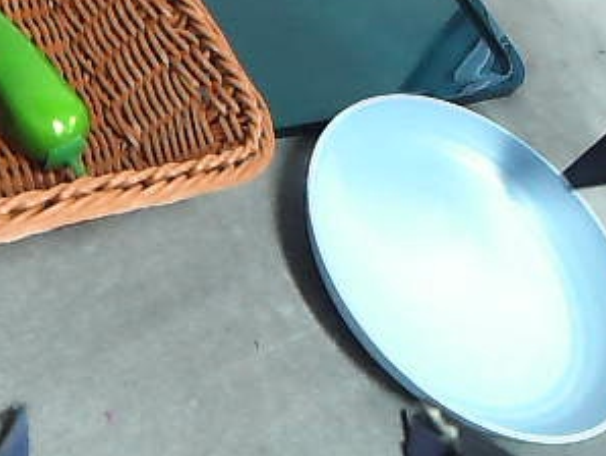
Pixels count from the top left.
Which is at less depth: the surface at column 505, row 45 or the surface at column 409, row 340? Tell me briefly.
=> The surface at column 409, row 340 is the nearer one.
From the camera's point of view, which is nearer: the surface at column 450, row 281 or the surface at column 208, row 292? Tell me briefly.
=> I'd say the surface at column 208, row 292.
What depth would a depth sensor at the camera report for the surface at column 497, row 296? Tell me briefly.
=> It's about 48.5 cm away.
